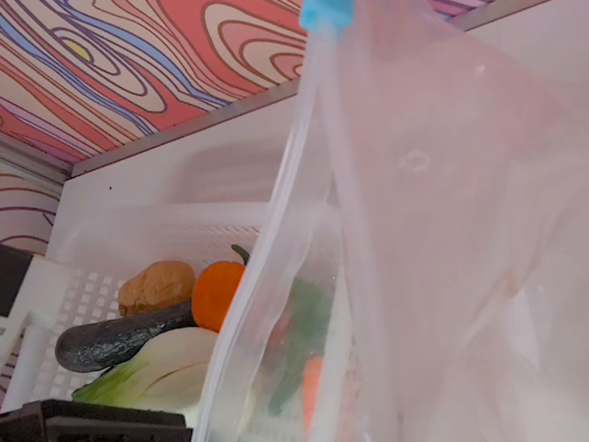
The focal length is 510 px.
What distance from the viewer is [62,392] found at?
20.29 inches

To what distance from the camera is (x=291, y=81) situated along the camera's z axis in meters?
0.60

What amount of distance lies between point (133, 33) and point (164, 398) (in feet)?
1.24

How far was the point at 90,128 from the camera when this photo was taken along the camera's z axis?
770mm

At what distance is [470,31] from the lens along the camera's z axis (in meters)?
0.45

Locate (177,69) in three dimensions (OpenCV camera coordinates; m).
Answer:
(-0.129, -0.164, 0.624)

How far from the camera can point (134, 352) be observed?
1.470 ft

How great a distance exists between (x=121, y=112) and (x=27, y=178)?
0.22m

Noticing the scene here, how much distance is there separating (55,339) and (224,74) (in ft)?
1.04

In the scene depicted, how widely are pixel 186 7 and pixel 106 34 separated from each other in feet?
0.35

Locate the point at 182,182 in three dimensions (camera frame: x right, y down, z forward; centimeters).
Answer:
(-13.0, -4.3, 65.2)

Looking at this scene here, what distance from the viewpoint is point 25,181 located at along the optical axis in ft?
2.79

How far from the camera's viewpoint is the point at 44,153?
849mm

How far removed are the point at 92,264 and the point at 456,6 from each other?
42.5 centimetres

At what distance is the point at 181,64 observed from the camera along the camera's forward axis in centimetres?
61.6

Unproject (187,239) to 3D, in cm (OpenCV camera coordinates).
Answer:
(-8.8, 1.5, 46.1)

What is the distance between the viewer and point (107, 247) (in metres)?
0.53
